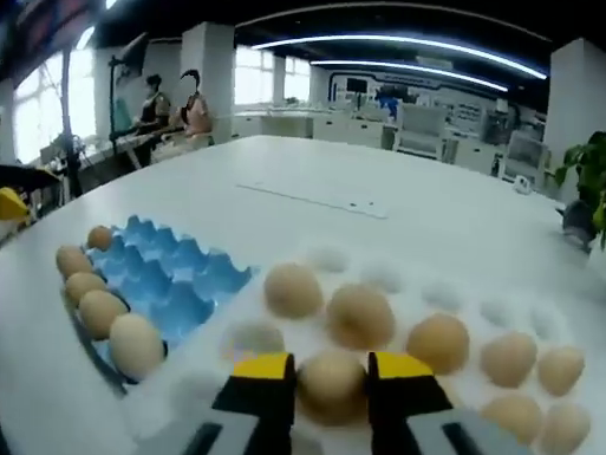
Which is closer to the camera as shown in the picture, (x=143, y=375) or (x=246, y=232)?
(x=143, y=375)

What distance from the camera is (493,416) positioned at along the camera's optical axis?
0.219ft

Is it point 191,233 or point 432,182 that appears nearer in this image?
point 191,233

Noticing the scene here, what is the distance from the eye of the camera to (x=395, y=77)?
5.338 meters

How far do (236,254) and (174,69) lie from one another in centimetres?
506.3

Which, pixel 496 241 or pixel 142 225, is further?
pixel 496 241

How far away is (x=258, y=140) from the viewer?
985 millimetres

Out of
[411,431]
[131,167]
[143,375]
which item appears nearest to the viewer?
[411,431]

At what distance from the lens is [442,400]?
0.054 m

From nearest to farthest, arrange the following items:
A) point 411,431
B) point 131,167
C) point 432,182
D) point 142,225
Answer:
1. point 411,431
2. point 142,225
3. point 432,182
4. point 131,167

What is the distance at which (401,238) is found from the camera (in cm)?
30.4

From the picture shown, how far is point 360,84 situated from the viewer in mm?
4887

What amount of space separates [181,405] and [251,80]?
6170 millimetres

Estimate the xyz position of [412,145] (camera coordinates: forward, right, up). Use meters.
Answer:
(2.136, 1.040, 0.804)

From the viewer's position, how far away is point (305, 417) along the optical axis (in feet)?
0.313

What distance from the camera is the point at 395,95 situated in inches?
177.65

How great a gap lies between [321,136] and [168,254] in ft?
8.553

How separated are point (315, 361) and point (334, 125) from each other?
104.32 inches

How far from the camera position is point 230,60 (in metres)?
3.661

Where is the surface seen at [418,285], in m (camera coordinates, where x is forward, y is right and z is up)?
(0.182, 0.093, -0.047)

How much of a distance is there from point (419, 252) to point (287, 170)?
37.7 cm

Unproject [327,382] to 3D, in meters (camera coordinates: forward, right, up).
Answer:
(0.094, 0.009, -0.069)
